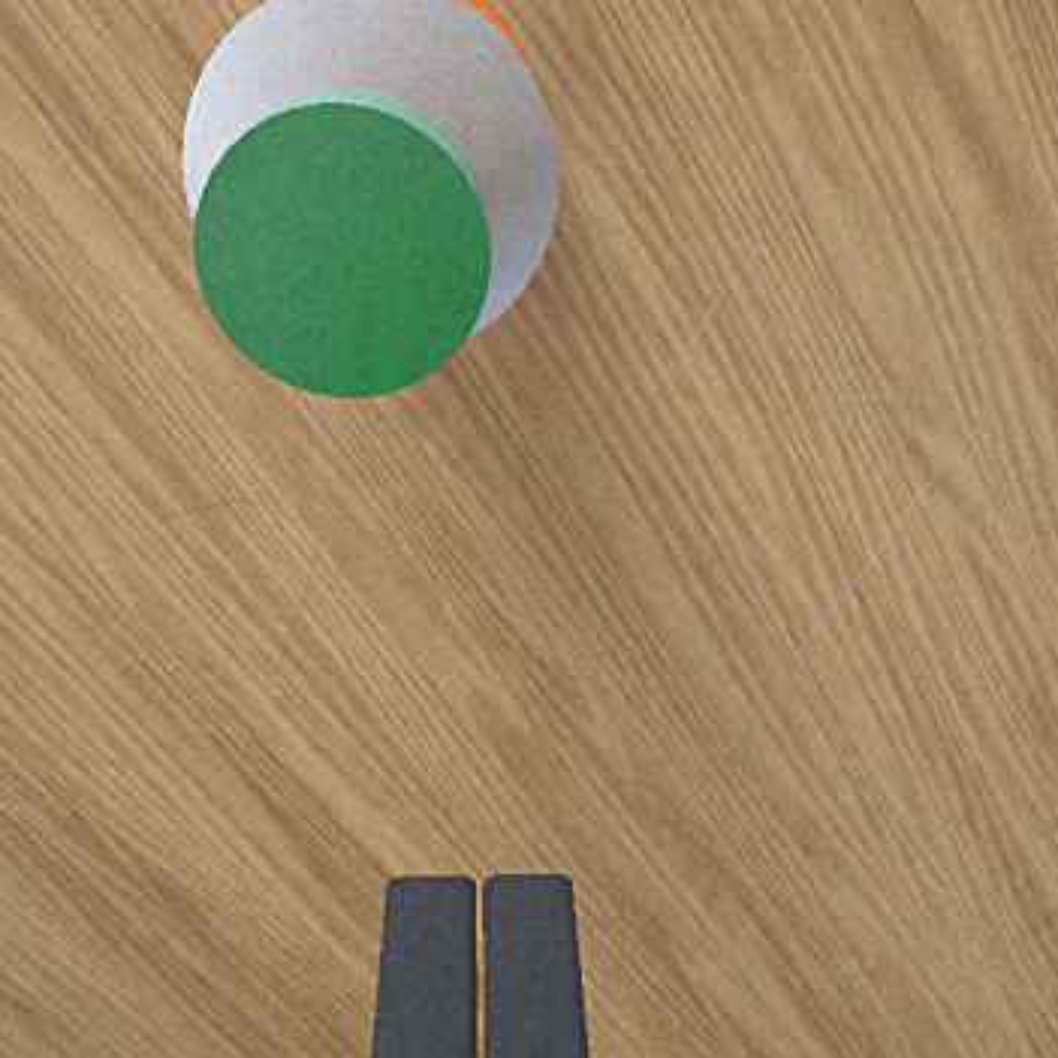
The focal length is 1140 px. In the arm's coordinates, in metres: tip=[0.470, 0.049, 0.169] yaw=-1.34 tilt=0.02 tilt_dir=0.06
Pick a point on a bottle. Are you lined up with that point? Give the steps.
Bottle: at (366, 188)
Spot straight below the gripper: (474, 389)
Offset right in the picture: about -0.010 m
Offset up in the picture: about 0.070 m
Picture right, in the arm's axes = (cos(yaw), sin(yaw)) = (cos(-1.34), sin(-1.34)) = (0.229, -0.973)
Picture up, in the arm's axes = (-sin(yaw), cos(yaw)) = (0.973, 0.229)
Move = offset right * picture right + offset up * picture up = -0.010 * (0.229, -0.973) + 0.070 * (0.973, 0.229) = (0.066, 0.026) m
Goal = tip + move = (0.470, 0.049) + (0.066, 0.026) = (0.536, 0.075) m
Distance to move = sqrt(0.066^2 + 0.026^2) = 0.071 m
Lined up (within 0.02 m)? 0.071 >= 0.02, so no
